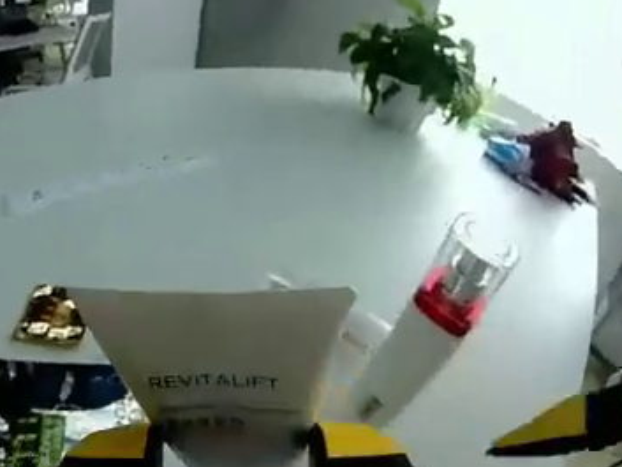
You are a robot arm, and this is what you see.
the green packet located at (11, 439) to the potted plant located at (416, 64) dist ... 94.4 cm
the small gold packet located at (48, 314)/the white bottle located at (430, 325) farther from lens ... the small gold packet
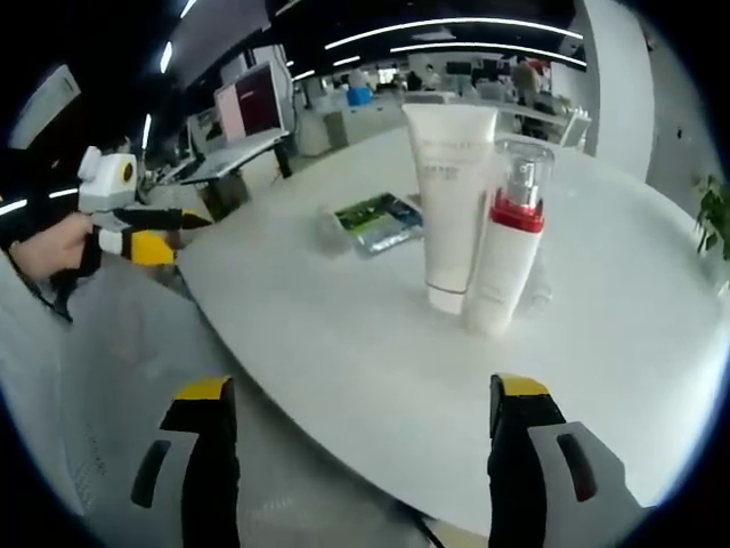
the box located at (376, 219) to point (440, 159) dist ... 24.0 cm
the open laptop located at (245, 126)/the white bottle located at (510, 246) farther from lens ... the open laptop
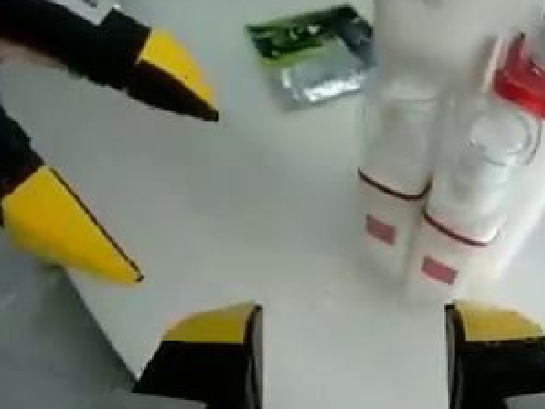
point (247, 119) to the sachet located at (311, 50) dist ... 10.2 cm
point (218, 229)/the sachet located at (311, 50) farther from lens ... the sachet located at (311, 50)
